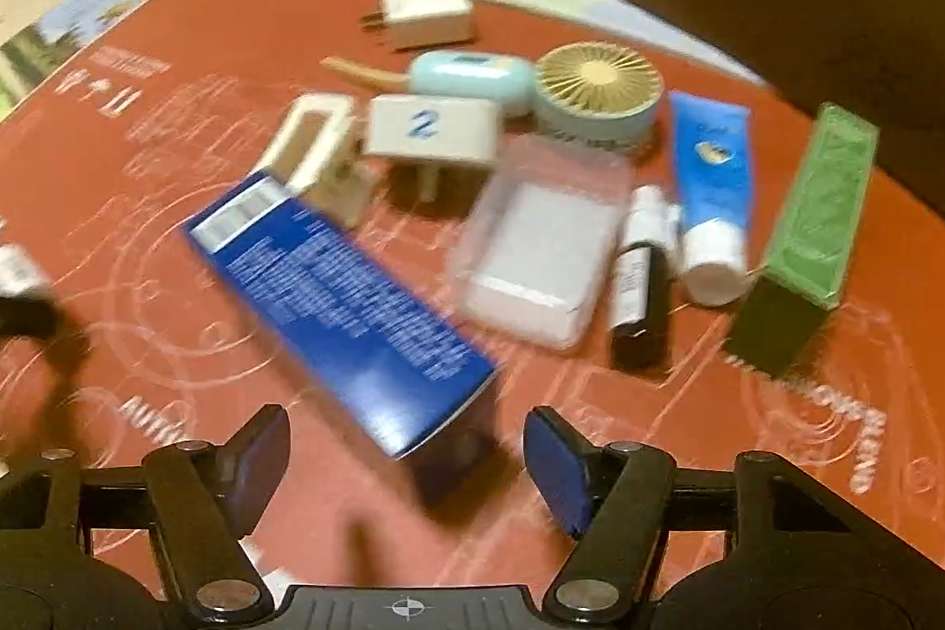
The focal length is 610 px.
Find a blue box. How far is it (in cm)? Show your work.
Location: (340, 308)
Edge pixels: (301, 370), (397, 282)
Size in pixels = √((397 - 301)² + (370 - 282)²) = 130 px
Physical size ≈ 3.8 cm
Distance = focal length · physical size / size in pixels = 610 · 3.8 / 130 = 17.8 cm
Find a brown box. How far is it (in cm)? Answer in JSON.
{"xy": [802, 1], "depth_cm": 25.1}
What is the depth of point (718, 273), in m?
0.22
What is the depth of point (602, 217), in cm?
26.5
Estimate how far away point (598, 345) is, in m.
0.23
